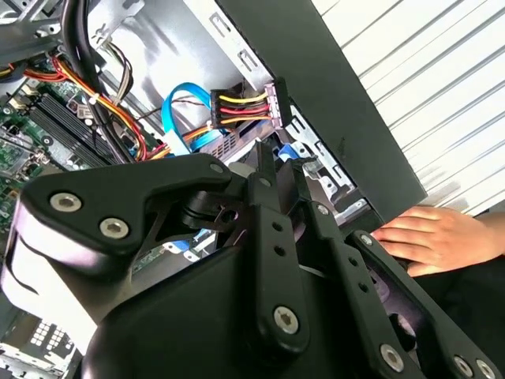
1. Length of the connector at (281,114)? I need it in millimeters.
My estimate is 23 millimeters.
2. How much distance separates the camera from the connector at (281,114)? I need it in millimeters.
The connector at (281,114) sits about 161 millimeters away.
